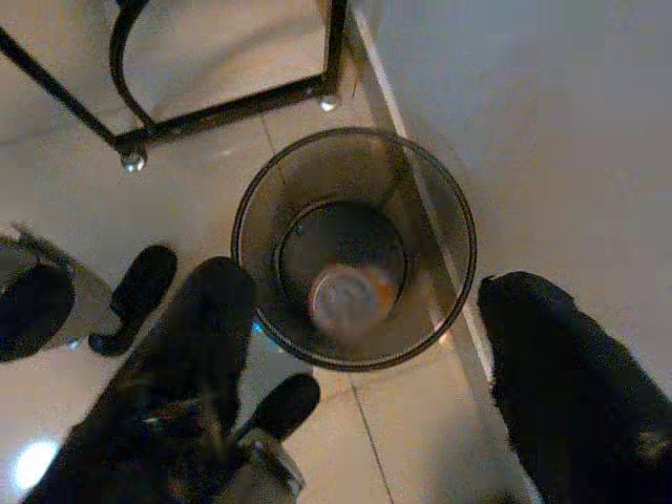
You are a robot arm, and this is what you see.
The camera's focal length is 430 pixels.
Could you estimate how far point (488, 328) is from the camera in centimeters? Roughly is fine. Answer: around 10 cm
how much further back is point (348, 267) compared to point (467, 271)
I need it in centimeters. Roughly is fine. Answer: around 17 cm
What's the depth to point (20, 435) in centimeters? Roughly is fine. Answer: around 62 cm
